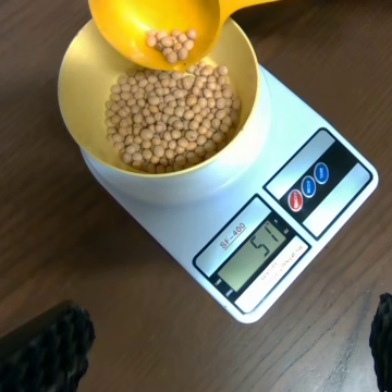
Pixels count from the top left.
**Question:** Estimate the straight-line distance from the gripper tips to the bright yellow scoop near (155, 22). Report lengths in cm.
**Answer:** Around 20.7 centimeters, I'd say.

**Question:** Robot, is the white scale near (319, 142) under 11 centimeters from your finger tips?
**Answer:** no

